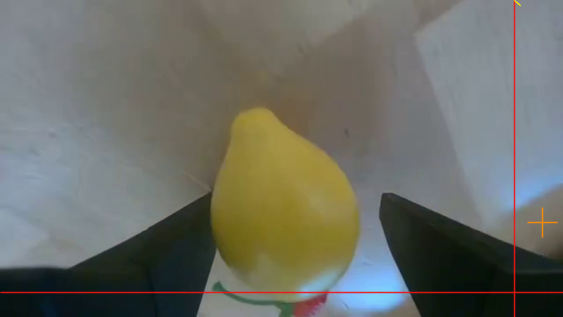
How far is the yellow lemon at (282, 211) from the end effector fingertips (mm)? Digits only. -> 38
